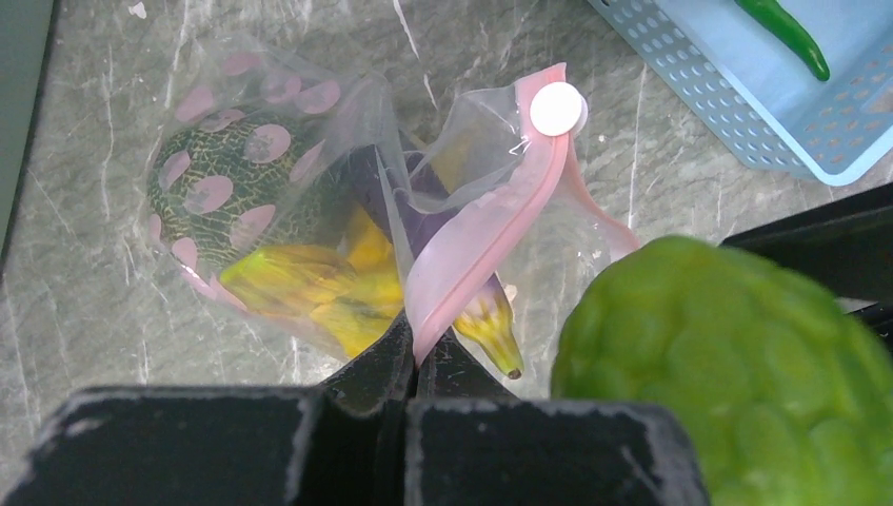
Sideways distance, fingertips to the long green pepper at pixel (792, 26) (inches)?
10.3 in right
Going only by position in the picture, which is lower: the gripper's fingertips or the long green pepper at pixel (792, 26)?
The gripper's fingertips
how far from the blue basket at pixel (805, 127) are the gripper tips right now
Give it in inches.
14.2 in
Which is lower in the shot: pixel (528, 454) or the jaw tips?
Pixel (528, 454)
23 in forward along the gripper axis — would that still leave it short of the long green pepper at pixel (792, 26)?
Nope
